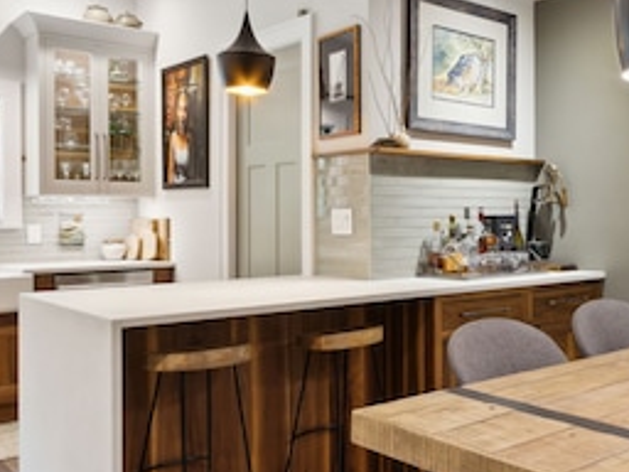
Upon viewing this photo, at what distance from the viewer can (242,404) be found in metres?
3.07

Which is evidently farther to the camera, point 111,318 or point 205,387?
point 205,387

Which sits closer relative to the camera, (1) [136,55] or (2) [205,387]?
(2) [205,387]

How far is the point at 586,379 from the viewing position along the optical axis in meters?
1.91

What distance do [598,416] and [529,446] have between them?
26 centimetres

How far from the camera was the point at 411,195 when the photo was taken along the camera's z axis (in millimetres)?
3663

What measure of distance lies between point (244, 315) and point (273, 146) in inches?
72.6

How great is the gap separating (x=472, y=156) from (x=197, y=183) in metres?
2.07

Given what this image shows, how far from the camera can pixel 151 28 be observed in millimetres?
5659

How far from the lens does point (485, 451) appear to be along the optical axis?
1.41 m

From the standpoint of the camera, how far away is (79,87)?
5.39m

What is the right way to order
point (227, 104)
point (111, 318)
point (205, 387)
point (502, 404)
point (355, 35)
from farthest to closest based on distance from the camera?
point (227, 104) > point (355, 35) > point (205, 387) > point (111, 318) > point (502, 404)

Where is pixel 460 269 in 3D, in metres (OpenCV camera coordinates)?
(0.75, 0.17, 3.62)

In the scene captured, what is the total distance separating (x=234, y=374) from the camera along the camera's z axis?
3.07 metres

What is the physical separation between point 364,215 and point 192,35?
2.27 m

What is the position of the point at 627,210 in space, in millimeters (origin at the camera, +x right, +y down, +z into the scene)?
(1656, -136, 3588)

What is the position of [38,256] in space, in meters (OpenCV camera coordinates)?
(-1.86, 0.14, 5.57)

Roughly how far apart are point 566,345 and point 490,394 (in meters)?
2.00

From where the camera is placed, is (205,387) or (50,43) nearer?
(205,387)

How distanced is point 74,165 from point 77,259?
71 centimetres

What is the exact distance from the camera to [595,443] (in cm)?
139

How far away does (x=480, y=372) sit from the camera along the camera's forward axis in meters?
2.14

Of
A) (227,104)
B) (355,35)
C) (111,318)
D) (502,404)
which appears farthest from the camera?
(227,104)
